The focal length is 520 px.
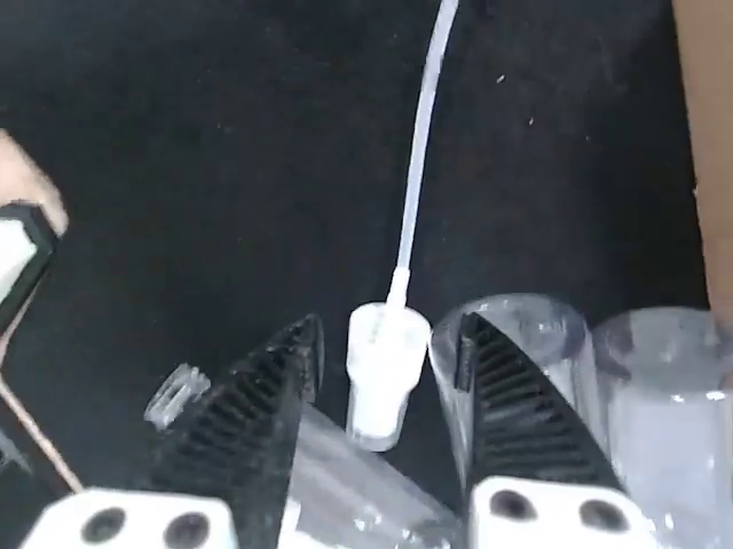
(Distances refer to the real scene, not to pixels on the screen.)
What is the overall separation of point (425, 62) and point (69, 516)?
0.119m

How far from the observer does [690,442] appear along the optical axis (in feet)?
0.437

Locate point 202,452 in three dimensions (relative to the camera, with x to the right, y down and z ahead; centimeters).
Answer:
(-2.7, 3.2, 8.9)

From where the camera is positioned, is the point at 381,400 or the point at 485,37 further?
the point at 381,400

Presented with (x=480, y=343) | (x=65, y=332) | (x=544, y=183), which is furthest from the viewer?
(x=65, y=332)

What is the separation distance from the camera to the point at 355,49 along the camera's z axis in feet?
0.428

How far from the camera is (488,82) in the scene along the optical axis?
0.132 metres

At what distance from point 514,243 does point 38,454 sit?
0.579 ft

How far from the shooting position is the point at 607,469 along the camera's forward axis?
0.085 metres

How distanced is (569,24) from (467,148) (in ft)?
0.121

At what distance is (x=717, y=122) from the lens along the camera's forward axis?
0.400 feet

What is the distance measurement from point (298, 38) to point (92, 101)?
57mm

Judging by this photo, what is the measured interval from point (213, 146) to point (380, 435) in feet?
0.316

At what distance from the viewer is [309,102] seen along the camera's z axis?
135mm

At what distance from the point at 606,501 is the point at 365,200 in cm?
9.3

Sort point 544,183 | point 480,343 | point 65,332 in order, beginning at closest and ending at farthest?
point 480,343 → point 544,183 → point 65,332

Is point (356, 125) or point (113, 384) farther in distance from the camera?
point (113, 384)

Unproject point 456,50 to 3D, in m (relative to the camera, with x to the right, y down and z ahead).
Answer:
(0.024, -0.054, 0.130)

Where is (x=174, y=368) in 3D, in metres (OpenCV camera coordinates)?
(-0.060, 0.032, 0.168)

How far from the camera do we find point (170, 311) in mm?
160

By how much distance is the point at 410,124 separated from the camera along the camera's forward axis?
0.137 meters

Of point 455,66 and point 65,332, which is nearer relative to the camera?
point 455,66

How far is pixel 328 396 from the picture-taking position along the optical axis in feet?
0.562
